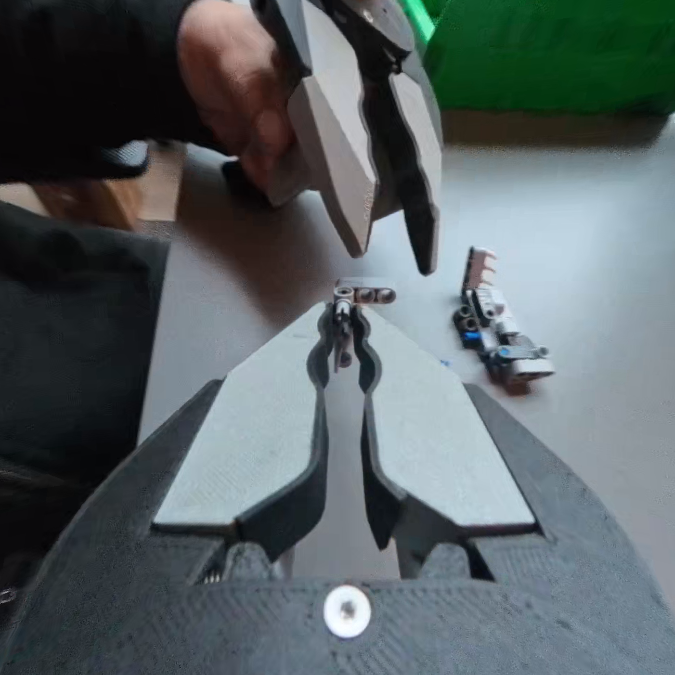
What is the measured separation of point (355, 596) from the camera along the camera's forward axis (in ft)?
0.168

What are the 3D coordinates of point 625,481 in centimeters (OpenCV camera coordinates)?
(14.5, 7.3, 19.0)

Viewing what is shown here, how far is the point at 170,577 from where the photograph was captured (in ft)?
0.185

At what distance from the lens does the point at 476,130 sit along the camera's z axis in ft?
1.124

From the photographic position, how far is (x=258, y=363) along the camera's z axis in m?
0.102

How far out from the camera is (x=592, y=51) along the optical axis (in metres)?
0.318

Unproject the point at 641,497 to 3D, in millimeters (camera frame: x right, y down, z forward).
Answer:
(150, 79, 186)

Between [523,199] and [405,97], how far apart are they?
0.541 ft

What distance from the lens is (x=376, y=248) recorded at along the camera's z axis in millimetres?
256

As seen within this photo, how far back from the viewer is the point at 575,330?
23.8 centimetres

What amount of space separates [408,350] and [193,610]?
0.250 ft

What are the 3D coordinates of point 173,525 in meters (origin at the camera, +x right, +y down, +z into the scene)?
(-0.027, 0.031, 0.064)

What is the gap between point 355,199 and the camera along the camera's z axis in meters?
0.138

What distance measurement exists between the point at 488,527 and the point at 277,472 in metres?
0.038

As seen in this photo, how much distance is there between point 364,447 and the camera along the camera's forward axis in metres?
0.175

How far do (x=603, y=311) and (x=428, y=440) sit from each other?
9.16 inches

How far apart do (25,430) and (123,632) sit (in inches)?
6.19
